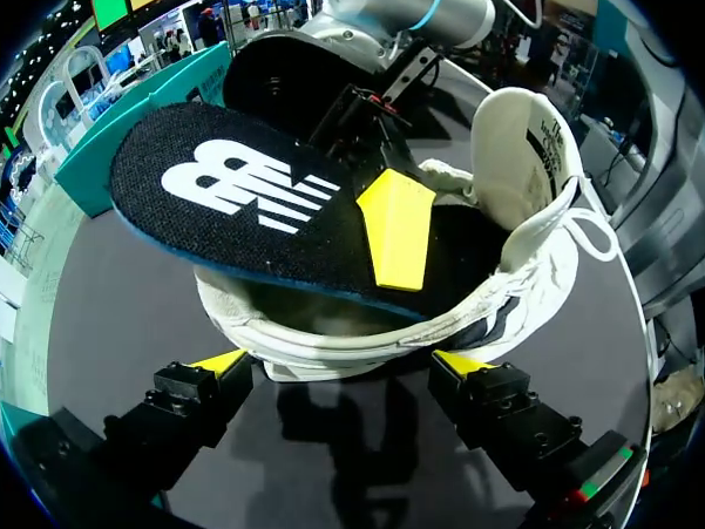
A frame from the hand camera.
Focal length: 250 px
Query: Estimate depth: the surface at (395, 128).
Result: 0.101 m.
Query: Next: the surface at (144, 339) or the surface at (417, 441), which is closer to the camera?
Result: The surface at (417, 441).
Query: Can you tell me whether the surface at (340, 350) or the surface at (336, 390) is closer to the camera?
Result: The surface at (340, 350).
